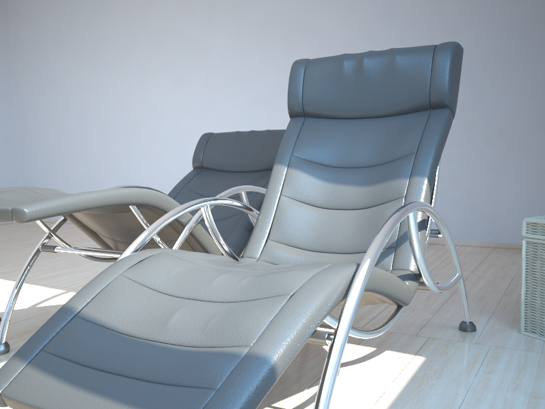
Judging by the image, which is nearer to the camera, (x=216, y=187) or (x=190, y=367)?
(x=190, y=367)

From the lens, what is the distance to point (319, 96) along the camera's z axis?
254 cm

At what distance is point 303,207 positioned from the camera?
231 centimetres

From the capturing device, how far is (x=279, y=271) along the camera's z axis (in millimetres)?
1473

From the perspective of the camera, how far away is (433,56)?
91.1 inches

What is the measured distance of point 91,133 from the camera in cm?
655

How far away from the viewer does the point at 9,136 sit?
23.2 feet

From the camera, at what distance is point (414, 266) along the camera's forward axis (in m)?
1.95

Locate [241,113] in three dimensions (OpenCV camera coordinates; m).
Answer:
(-0.30, -0.88, 5.55)

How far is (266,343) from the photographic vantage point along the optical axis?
116cm

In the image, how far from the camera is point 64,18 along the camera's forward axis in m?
6.57

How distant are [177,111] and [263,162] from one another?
2.82 metres

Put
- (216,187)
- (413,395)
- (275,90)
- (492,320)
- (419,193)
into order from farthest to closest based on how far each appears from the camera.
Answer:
(275,90) > (216,187) > (492,320) > (419,193) > (413,395)

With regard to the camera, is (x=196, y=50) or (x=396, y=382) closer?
(x=396, y=382)

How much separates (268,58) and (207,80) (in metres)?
0.72

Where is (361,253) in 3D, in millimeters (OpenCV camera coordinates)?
(325, 179, 2094)

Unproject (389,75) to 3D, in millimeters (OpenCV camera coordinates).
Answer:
(483, -534, 2396)

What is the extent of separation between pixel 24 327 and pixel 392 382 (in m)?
1.83

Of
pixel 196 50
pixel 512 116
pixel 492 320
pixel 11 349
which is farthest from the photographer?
pixel 196 50

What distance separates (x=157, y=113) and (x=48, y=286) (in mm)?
2811

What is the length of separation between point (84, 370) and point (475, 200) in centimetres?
392

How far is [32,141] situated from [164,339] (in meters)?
6.46

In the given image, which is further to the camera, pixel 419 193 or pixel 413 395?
pixel 419 193
